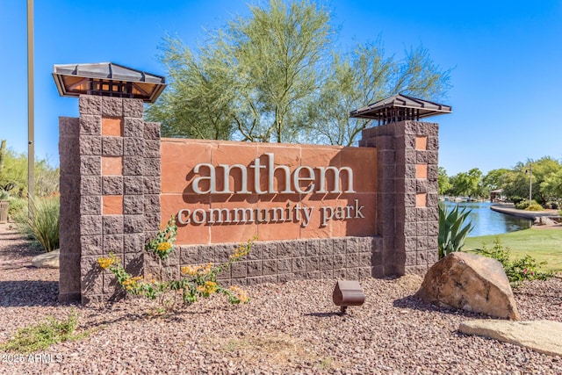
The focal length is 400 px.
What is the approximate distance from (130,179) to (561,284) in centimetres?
692

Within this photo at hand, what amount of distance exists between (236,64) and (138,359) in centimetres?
1146

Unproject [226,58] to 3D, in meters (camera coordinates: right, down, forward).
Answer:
(-1.80, -4.23, 13.15)

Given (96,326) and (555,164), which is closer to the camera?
(96,326)

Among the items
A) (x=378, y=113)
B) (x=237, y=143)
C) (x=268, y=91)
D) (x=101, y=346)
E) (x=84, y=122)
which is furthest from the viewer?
(x=268, y=91)

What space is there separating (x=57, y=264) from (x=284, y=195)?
4603 millimetres

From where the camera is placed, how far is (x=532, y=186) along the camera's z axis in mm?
48719

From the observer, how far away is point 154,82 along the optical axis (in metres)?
5.62

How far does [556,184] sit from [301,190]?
39.4 meters

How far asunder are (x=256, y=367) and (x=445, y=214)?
599cm

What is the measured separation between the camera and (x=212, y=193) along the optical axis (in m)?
6.23

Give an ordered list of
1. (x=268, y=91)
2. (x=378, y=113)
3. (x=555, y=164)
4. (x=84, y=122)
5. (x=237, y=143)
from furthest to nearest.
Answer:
1. (x=555, y=164)
2. (x=268, y=91)
3. (x=378, y=113)
4. (x=237, y=143)
5. (x=84, y=122)

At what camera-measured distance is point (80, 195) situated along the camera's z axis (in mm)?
5387

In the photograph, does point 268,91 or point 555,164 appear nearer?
point 268,91

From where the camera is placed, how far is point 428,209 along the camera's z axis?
732 cm

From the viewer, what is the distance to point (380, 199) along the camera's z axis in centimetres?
732

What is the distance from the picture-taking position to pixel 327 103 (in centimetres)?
1540

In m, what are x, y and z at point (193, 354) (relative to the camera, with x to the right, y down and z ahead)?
(-0.81, 1.55, 3.71)

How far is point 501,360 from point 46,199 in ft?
35.7

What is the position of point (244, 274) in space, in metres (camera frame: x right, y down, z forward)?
(-0.57, 1.37, 6.30)

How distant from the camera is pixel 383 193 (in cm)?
728

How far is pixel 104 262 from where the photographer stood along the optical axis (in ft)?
16.4

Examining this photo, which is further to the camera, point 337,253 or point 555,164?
point 555,164
